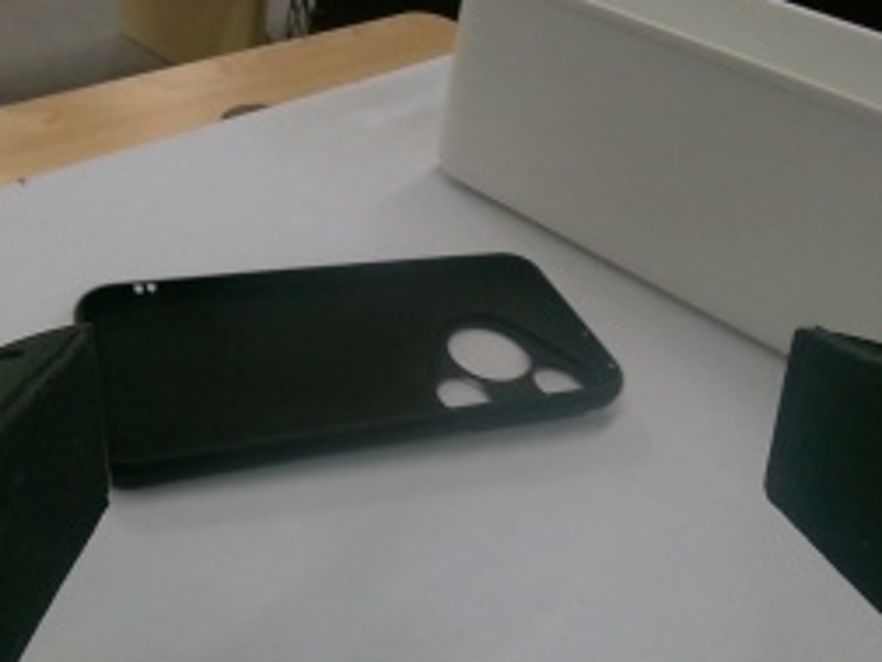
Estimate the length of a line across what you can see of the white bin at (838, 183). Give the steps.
Real size ≈ 12.9 cm
Edges: (741, 327), (840, 21)
Size in the image = sqrt((840 - 741)^2 + (327 - 21)^2) = 322 px
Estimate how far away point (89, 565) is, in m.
0.182
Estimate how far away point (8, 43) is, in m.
1.900
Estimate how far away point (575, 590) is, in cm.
19.6
